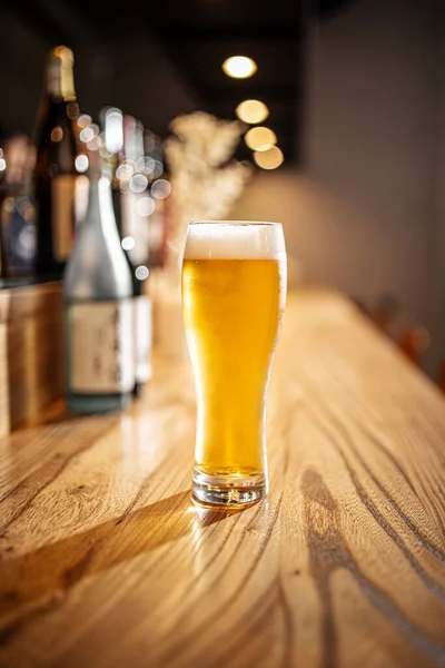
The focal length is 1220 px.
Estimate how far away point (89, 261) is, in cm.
127.4
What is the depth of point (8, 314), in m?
1.131
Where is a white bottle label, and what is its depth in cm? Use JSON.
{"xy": [101, 347], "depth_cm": 122.7}
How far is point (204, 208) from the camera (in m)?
1.613
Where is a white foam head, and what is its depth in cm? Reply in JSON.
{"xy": [235, 241], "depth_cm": 94.5}
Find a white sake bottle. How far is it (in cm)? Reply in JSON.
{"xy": [99, 310], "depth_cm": 122.8}
